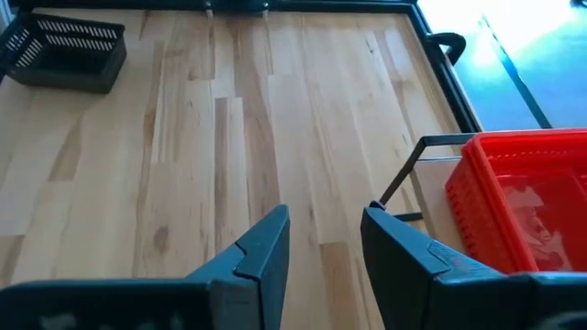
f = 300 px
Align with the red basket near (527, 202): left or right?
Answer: The red basket near (527, 202)? right.
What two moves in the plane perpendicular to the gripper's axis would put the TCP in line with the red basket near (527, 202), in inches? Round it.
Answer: It's 8 inches to the right and 3 inches down.
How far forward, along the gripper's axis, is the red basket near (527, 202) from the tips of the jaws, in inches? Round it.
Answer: About 6 inches, forward only.
